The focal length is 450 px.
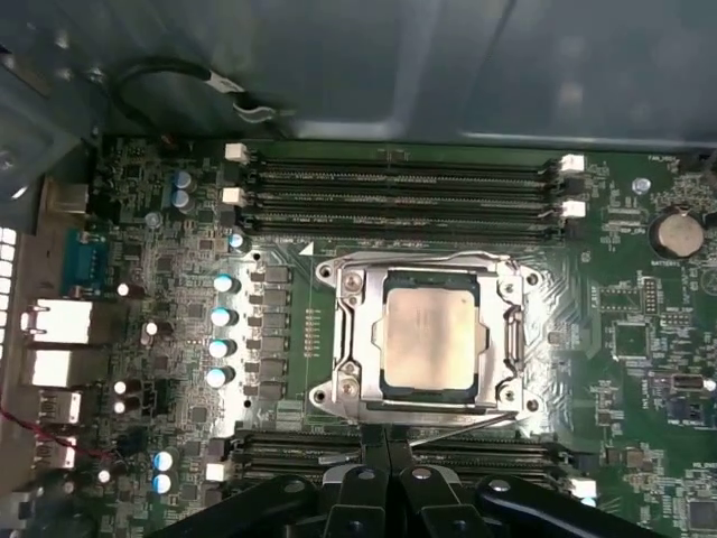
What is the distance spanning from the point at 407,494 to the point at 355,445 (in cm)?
9.2

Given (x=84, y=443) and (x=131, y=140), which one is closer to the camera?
(x=84, y=443)

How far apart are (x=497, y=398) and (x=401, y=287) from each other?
63 mm

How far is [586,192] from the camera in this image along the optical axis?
20.7 centimetres

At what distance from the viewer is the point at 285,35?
0.468 feet

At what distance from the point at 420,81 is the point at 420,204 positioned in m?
0.058

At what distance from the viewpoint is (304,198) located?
0.674ft

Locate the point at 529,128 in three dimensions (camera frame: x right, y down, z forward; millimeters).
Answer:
(77, -64, 196)

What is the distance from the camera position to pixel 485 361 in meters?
0.191

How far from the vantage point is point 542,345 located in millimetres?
199

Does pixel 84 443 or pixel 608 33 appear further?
pixel 84 443

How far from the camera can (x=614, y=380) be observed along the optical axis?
0.197 meters

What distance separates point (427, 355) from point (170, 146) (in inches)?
5.85

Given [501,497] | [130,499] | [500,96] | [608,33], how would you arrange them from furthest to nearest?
[130,499] > [500,96] > [608,33] > [501,497]

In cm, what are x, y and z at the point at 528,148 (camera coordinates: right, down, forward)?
(8.1, -5.9, 20.9)

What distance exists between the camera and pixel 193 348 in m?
0.200

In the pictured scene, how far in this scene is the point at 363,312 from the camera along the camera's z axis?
19.5 cm
